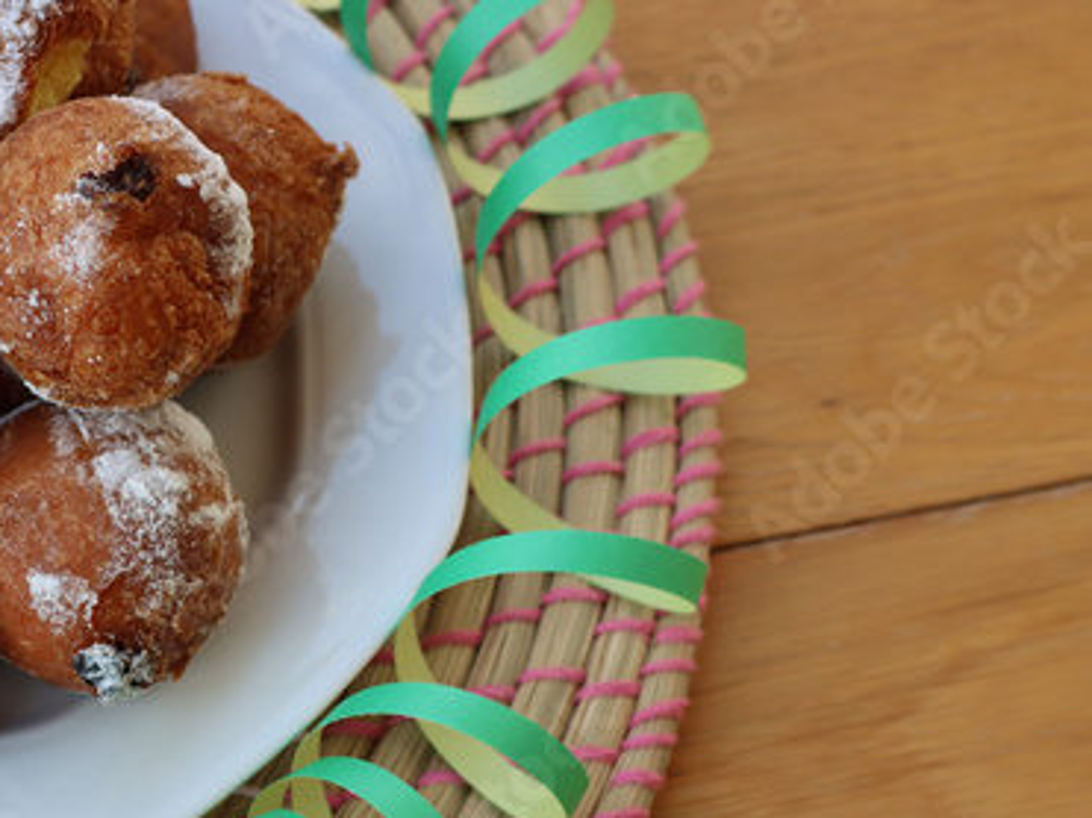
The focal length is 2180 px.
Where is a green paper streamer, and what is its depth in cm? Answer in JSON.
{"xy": [607, 369], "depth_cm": 37.9}
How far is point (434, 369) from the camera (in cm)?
36.8
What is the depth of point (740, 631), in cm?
38.6
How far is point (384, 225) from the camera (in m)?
0.377
